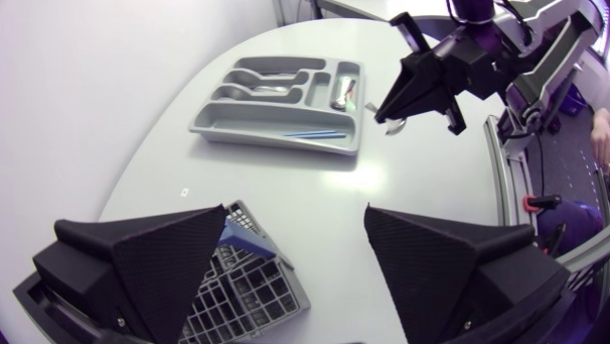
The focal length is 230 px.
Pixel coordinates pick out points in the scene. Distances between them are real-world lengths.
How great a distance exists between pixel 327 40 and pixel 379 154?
48.3 centimetres

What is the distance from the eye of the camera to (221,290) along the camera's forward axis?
207 mm

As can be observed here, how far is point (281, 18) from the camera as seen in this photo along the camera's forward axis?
0.79 metres

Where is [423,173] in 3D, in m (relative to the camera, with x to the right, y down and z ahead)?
(0.216, 0.005, 0.378)

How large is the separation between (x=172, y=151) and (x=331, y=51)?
0.54 metres

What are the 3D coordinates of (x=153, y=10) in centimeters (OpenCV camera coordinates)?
(-44.9, -47.0, 43.6)

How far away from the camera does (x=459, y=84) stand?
193 mm

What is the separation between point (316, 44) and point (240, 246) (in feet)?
2.26

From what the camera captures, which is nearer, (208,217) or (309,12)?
(208,217)

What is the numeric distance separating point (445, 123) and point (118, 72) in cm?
81.9

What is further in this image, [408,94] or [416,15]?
[416,15]

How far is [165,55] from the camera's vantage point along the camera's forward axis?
55.2 cm

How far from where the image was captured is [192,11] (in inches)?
23.03

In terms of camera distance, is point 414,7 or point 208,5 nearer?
point 208,5

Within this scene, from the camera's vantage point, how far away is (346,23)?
733 millimetres

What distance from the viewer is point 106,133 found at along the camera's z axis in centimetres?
42.3

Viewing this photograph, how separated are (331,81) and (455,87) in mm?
324

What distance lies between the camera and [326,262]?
0.33m

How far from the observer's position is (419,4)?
0.83 m

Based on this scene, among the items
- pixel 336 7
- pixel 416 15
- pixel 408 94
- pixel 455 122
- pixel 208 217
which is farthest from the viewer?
pixel 336 7

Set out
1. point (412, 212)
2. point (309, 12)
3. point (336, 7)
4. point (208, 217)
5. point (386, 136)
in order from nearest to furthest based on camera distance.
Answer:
1. point (208, 217)
2. point (412, 212)
3. point (386, 136)
4. point (336, 7)
5. point (309, 12)

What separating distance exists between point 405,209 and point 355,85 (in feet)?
1.06

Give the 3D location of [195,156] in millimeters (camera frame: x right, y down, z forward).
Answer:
(-247, -31, 475)
